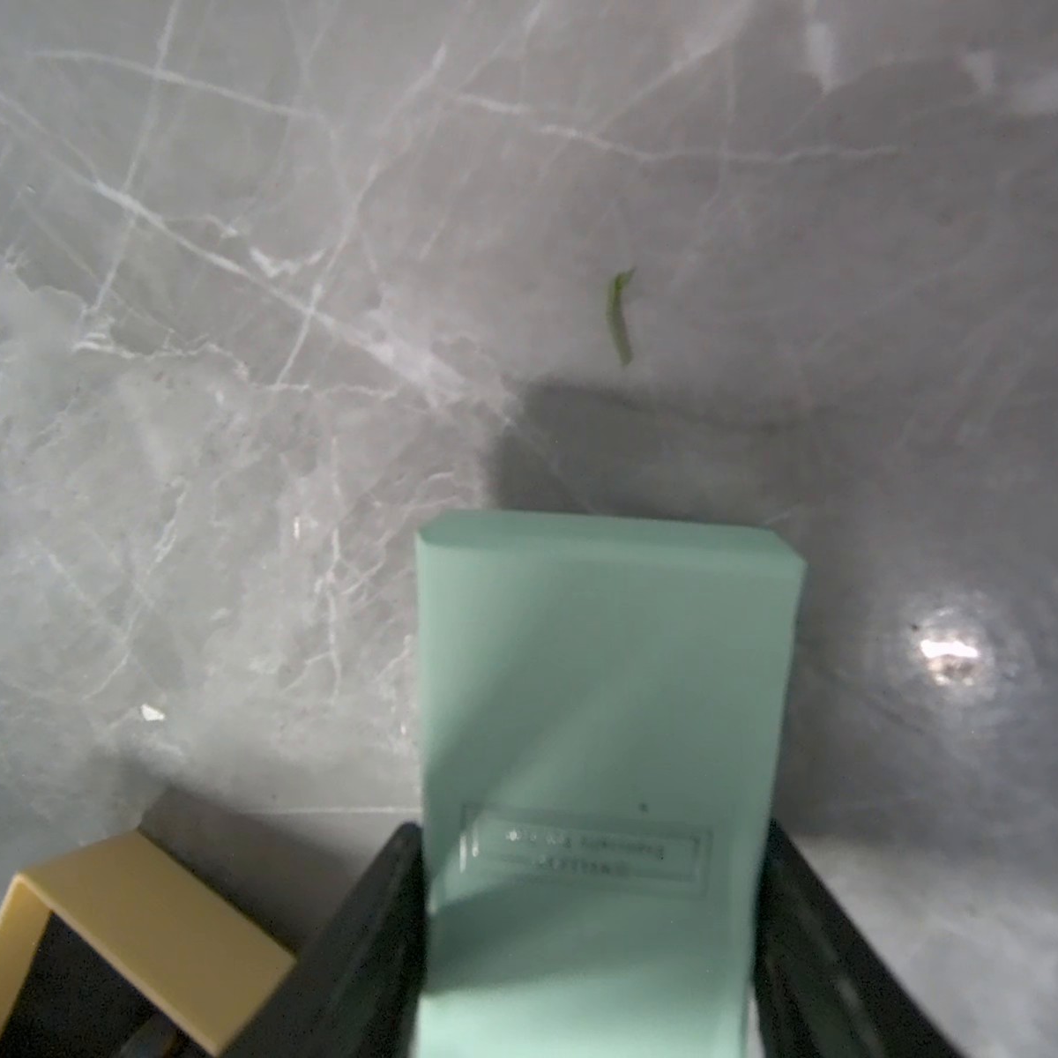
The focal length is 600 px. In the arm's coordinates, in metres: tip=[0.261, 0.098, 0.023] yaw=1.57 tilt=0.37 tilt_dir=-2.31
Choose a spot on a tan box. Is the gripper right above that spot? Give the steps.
Tan box: at (200, 960)
Where the gripper would land: (572, 856)
Gap right in the picture: about -0.079 m
Gap up in the picture: about -0.040 m
Picture right, in the arm's axes = (cos(yaw), sin(yaw)) = (cos(1.57), sin(1.57)) = (0.001, 1.000)
Picture up, in the arm's axes = (-sin(yaw), cos(yaw)) = (-1.000, 0.001)
Move = gap right * picture right + gap up * picture up = -0.079 * (0.001, 1.000) + (-0.040) * (-1.000, 0.001) = (0.040, -0.079) m
Target = tip + move = (0.261, 0.098) + (0.040, -0.079) = (0.301, 0.019) m
Distance to move = sqrt(0.040^2 + (-0.079)^2) = 0.089 m
Lined up (within 0.02 m)? 0.089 >= 0.02, so no
